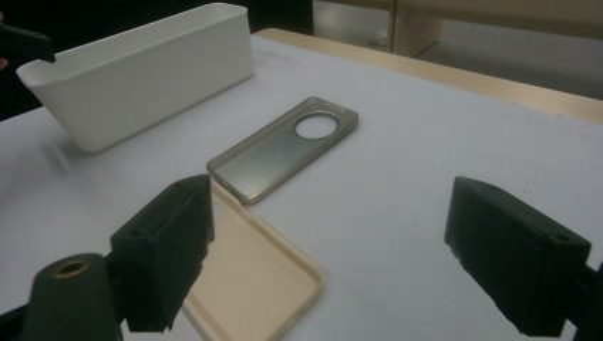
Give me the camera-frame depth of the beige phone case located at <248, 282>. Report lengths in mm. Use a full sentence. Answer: Seen from the camera, the beige phone case located at <248, 282> lies at a depth of 226mm.
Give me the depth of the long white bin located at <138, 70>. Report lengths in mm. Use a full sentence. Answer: Seen from the camera, the long white bin located at <138, 70> lies at a depth of 359mm.
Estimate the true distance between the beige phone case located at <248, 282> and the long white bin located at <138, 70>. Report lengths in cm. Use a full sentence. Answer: distance from the beige phone case located at <248, 282> to the long white bin located at <138, 70> is roughly 28.3cm
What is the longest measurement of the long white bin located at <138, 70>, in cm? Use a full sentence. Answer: Lengthwise, the long white bin located at <138, 70> comes in at around 25.7cm.
